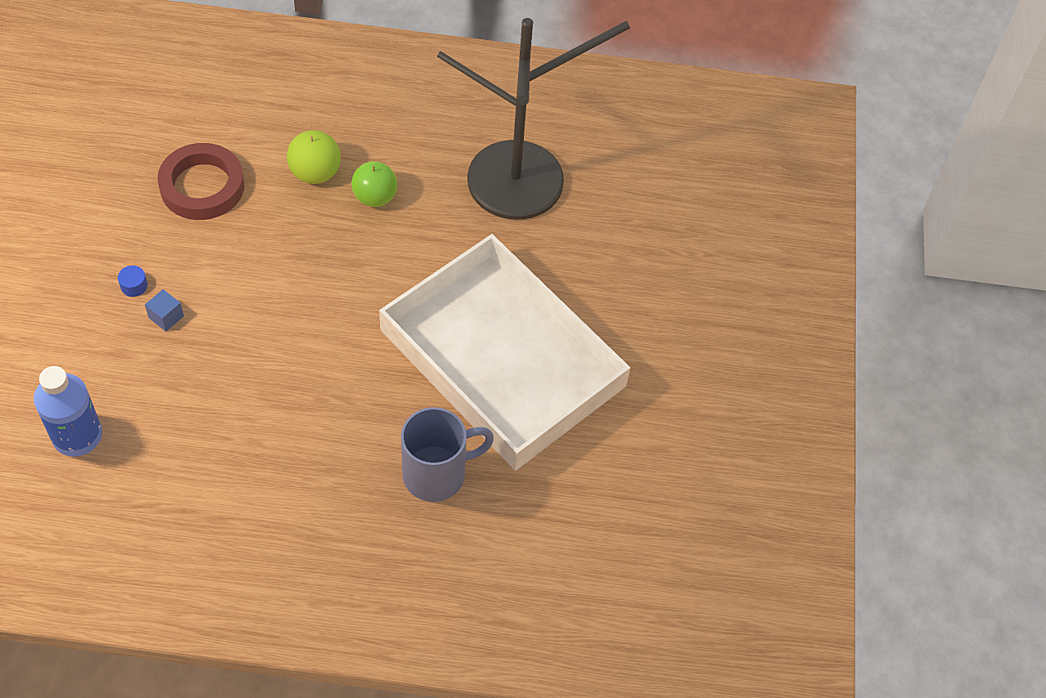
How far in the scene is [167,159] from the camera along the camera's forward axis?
202.8 centimetres

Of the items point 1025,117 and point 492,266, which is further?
point 1025,117

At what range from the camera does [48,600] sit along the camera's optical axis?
5.639 feet

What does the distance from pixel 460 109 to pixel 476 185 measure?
148 mm

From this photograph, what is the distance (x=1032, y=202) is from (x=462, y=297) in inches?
53.77

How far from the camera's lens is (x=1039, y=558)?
274.3 centimetres

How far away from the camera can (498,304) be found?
6.425ft

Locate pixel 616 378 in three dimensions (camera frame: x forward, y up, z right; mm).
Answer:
(1858, -36, 116)

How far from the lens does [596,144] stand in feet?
6.92

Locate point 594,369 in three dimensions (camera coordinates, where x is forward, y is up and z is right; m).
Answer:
(1.914, -0.027, 0.091)

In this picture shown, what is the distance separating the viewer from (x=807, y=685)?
1.71 meters

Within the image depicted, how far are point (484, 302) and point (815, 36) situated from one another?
1.73 metres

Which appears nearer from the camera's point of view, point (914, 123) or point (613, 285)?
point (613, 285)

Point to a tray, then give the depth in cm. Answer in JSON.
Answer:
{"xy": [503, 350], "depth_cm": 192.2}

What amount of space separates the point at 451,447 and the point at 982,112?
4.739ft

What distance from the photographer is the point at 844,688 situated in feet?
5.62

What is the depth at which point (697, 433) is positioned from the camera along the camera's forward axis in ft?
6.16
